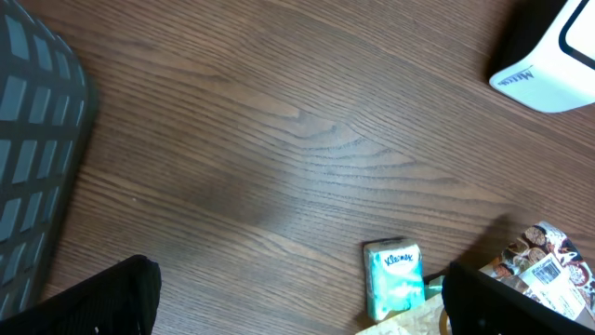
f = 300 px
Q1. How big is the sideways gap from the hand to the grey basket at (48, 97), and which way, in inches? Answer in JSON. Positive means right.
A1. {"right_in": -6.0}

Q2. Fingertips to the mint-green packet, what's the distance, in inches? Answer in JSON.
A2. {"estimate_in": 8.6}

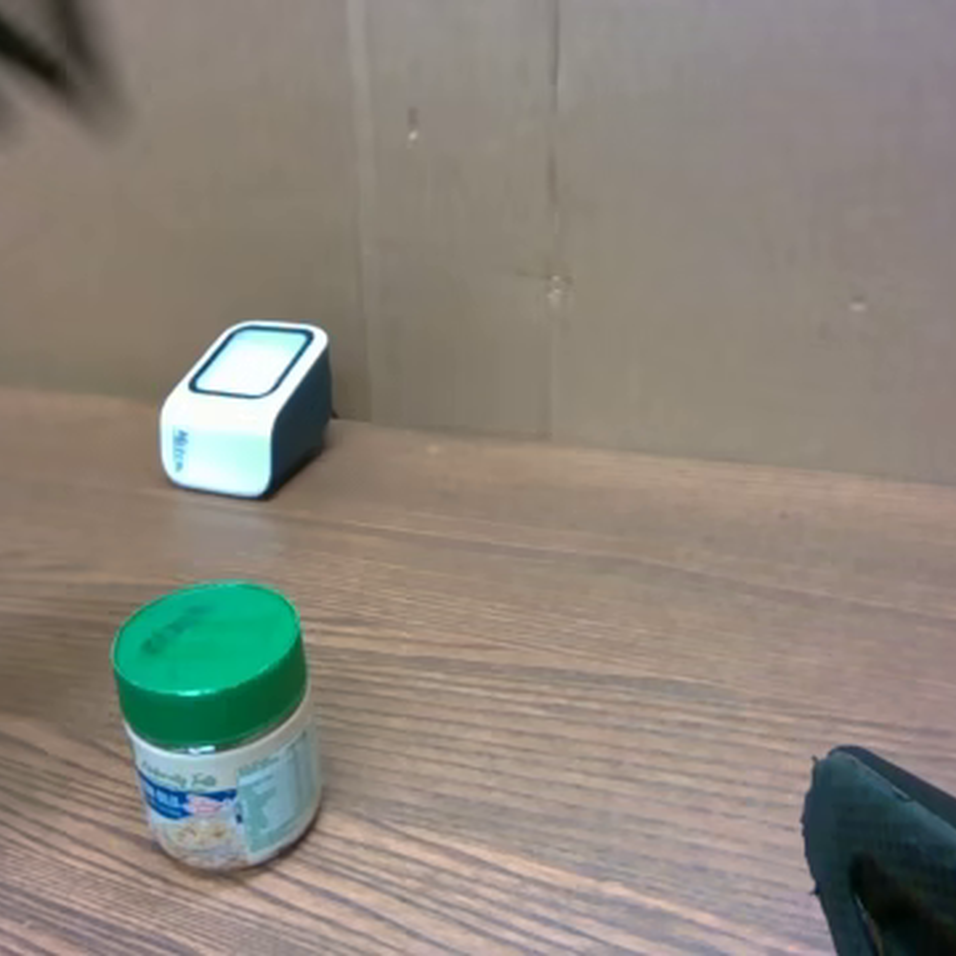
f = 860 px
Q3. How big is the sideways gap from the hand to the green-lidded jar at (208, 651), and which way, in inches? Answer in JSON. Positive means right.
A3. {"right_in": -2.6}

